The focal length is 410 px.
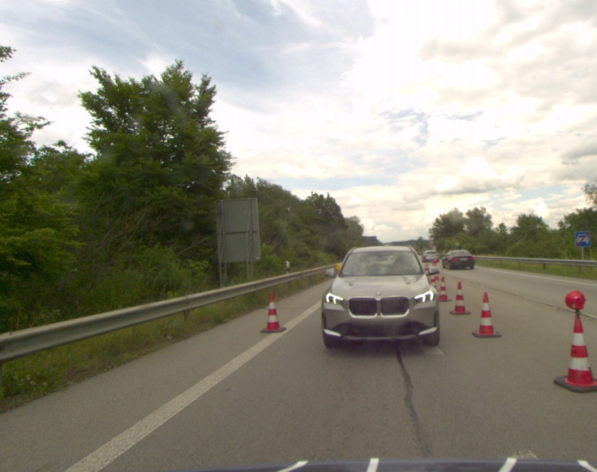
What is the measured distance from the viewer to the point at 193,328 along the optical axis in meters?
9.47

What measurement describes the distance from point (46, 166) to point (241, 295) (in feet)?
17.3

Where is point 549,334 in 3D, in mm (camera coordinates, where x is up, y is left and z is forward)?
(-1836, -4680, 6711)

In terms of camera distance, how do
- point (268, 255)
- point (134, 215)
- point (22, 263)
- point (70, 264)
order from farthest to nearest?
point (268, 255) → point (134, 215) → point (70, 264) → point (22, 263)

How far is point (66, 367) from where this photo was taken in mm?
6430

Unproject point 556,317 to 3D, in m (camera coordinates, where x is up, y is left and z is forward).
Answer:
(-1.87, -6.01, 8.37)

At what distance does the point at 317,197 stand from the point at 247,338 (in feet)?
144

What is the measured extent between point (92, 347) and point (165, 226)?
428 inches

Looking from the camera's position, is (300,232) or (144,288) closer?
(144,288)

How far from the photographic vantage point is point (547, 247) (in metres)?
29.9

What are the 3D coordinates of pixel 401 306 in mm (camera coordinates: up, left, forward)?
(-985, -1470, 5440)

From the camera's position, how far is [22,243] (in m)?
8.80

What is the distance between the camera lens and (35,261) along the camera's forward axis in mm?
7996

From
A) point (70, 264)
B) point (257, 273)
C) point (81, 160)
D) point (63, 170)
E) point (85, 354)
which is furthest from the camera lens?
point (257, 273)

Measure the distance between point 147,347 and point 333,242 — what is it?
4177 cm

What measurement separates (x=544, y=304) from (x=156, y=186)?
43.8 ft

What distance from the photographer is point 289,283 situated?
16146 millimetres

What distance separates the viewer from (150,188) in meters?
16.3

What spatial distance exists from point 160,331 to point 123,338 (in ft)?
4.95

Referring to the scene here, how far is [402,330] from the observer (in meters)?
5.36

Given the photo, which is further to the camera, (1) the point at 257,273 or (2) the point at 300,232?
(2) the point at 300,232

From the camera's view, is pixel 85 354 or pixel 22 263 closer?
pixel 85 354

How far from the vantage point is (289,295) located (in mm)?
15722
